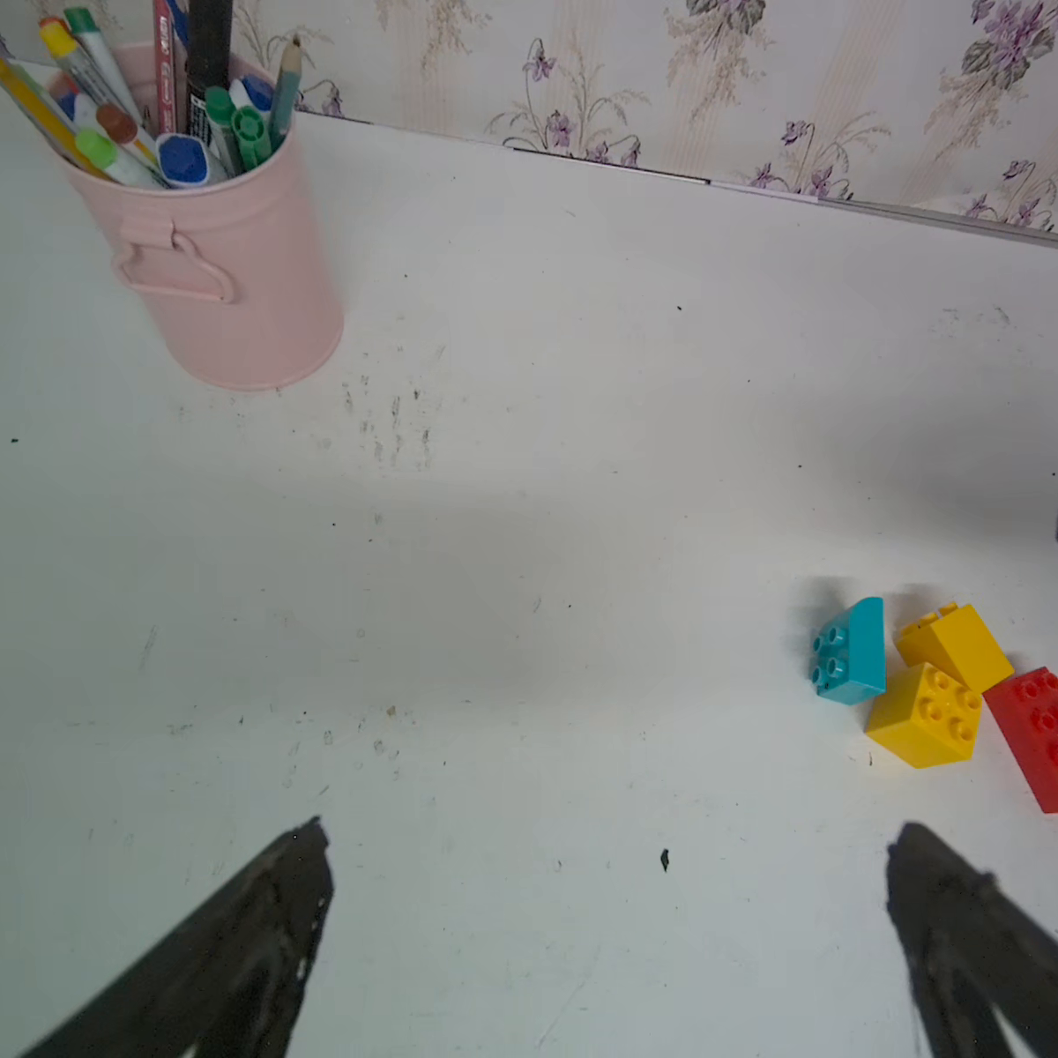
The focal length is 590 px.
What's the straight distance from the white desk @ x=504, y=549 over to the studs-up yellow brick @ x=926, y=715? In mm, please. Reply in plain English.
The white desk @ x=504, y=549 and the studs-up yellow brick @ x=926, y=715 are 222 mm apart.
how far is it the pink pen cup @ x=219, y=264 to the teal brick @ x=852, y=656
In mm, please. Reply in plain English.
Measured in 3D, the distance from the pink pen cup @ x=219, y=264 to the teal brick @ x=852, y=656 is 343 mm.
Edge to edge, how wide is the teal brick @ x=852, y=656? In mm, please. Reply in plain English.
To grasp the teal brick @ x=852, y=656, the gripper must open about 36 mm.
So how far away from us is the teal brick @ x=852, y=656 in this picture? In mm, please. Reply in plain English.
By my estimate, the teal brick @ x=852, y=656 is 300 mm from the camera.
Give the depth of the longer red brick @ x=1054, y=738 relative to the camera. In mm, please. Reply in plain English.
The camera is separated from the longer red brick @ x=1054, y=738 by 315 mm.
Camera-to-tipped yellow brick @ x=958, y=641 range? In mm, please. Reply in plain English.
The tipped yellow brick @ x=958, y=641 sits 314 mm from the camera.
